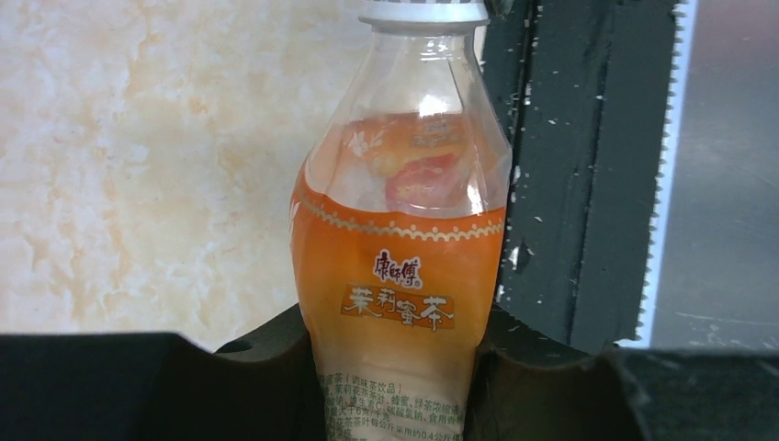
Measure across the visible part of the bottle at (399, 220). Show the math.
Actual size: about 4.8 cm
Edges: (290, 220), (503, 220)
Apparent size = 503 - 290 = 213 px
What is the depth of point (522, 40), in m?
0.32
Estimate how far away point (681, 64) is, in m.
0.32
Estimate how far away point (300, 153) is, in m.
0.30
